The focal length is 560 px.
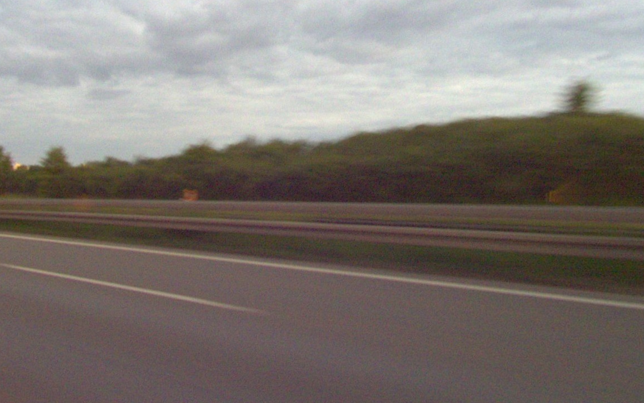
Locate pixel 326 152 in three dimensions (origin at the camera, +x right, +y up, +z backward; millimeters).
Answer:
(337, 4446, -52829)

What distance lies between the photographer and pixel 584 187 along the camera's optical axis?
3626cm

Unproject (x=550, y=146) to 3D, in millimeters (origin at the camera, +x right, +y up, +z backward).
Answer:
(14509, 3459, -37903)

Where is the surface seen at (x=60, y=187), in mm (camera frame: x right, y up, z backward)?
(-32394, 1704, -66238)

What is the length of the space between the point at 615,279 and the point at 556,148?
1165 inches

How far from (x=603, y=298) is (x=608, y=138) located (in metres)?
30.9

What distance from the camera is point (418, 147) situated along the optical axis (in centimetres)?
4410

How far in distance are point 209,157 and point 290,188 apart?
586 inches

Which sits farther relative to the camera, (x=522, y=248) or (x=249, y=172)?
(x=249, y=172)

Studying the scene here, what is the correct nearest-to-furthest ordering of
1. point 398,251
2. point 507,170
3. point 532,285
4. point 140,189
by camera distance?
point 532,285
point 398,251
point 507,170
point 140,189

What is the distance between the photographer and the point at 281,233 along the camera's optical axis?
12581 millimetres

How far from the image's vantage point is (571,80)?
44679 mm

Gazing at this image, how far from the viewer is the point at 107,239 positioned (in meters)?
16.2

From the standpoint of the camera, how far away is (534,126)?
39.4 meters

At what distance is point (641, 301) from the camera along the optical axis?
26.8 feet

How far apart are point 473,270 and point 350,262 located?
236cm

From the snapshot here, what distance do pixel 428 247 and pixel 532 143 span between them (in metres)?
29.2

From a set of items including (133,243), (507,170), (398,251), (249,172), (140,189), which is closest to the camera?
(398,251)

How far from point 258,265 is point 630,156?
100ft

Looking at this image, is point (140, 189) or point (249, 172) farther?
point (140, 189)

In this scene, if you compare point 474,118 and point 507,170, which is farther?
point 474,118

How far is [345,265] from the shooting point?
1120cm

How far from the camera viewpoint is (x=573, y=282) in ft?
30.0
